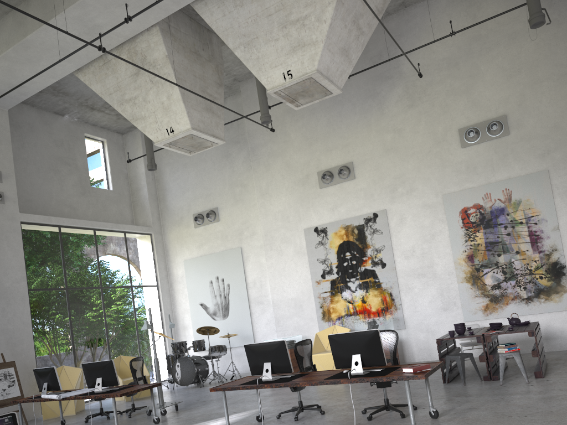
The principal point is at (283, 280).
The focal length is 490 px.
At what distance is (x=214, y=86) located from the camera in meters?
11.4

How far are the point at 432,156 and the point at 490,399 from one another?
6.65 m

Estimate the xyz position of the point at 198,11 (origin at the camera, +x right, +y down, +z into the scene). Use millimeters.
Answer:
(-1672, -5291, 9569)

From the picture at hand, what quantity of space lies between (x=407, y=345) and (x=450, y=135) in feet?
16.7

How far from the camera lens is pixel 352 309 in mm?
12654

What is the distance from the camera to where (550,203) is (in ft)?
34.0

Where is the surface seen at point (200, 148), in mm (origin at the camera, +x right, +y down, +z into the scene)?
(-1963, -3113, 11454)

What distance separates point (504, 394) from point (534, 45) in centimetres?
785

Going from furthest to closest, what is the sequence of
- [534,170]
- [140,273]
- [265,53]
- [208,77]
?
[140,273] → [208,77] → [534,170] → [265,53]

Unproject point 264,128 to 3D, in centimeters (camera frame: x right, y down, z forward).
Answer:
(-55, -435, 1396)

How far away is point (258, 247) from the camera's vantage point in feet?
48.1

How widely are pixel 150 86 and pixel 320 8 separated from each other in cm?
405

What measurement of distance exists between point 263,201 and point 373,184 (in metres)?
3.30

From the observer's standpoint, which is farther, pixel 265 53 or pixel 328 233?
pixel 328 233

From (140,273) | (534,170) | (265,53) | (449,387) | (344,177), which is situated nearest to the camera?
(449,387)

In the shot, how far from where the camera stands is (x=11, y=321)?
11659 millimetres

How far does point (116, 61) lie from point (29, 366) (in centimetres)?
744

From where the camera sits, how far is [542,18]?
7482 millimetres

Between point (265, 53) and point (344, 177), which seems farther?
point (344, 177)

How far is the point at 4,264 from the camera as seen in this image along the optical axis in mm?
11722

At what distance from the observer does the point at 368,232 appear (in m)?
12.4

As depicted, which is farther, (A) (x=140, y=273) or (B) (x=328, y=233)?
(A) (x=140, y=273)

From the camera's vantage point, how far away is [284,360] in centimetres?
681
